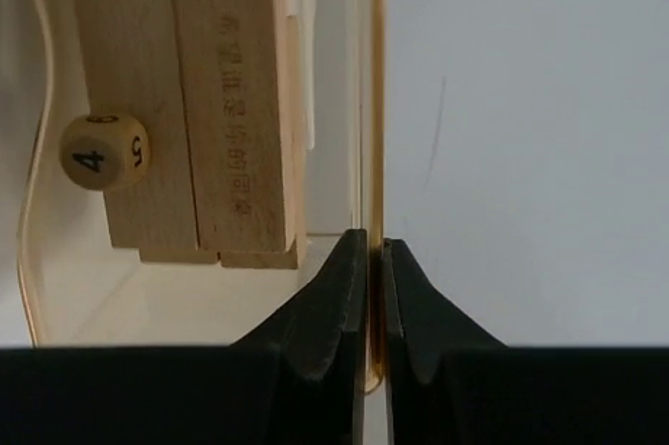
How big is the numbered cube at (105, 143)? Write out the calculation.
Physical size ≈ 1.8 cm
Opposite edges: (105, 115), (105, 190)
Size in the image = 190 − 115 = 75 px
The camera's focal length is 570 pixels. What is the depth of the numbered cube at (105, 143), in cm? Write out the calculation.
Depth = focal length × physical size / size in the image = 570 × 1.8 / 75 = 13.7 cm
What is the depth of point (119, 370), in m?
0.03
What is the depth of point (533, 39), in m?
0.52
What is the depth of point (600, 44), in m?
0.52
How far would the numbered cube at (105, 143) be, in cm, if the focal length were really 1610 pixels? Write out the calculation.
Depth = focal length × physical size / size in the image = 1610 × 1.8 / 75 = 38.6 cm
